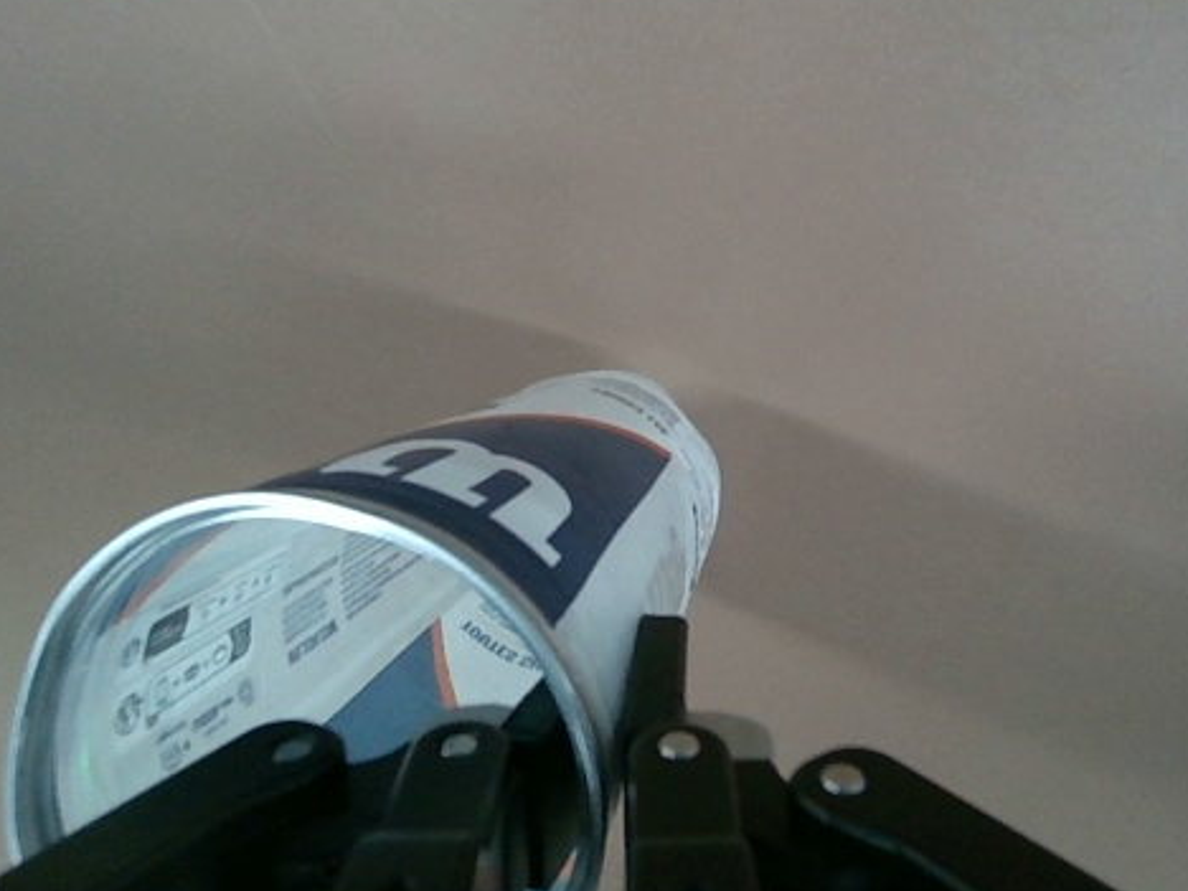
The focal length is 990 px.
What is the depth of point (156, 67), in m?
0.357
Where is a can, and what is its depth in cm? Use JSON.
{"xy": [483, 554], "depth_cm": 12.7}
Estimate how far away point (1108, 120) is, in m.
0.319
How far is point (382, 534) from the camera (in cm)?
12.9
